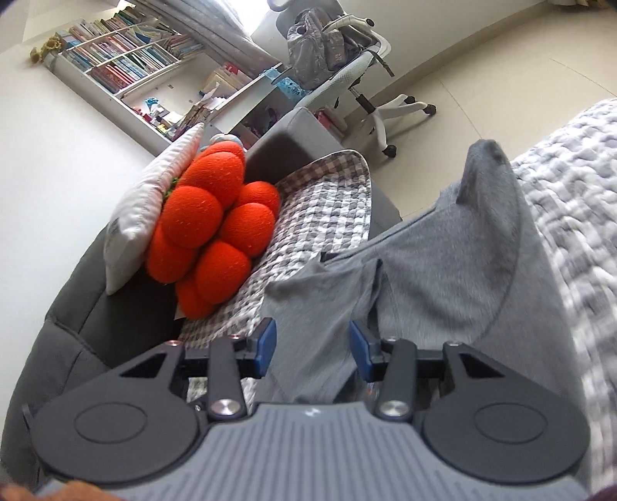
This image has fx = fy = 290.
What depth does the camera see the spot at pixel (276, 36) at? Reply in plain English.
1.560 m from the camera.
need distance the bookshelf located at (127, 65) to the office chair located at (347, 77)
Reply in plain English.
~1.248 m
Work out how far the office chair located at (347, 77) is from the camera's viewpoint. Reply in plain English.
Somewhere near 1.071 m.
For the spot at pixel (91, 293) and the bookshelf located at (127, 65), whose distance to the camera is larger? Reply in plain English.
The bookshelf located at (127, 65).
distance from camera to the spot at pixel (324, 181)? Reply in plain English.
Somewhere near 0.644 m.
How far does the spot at pixel (514, 63) lie from the point of view of this shot? Reply in plain English.
It's roughly 0.941 m from the lens.
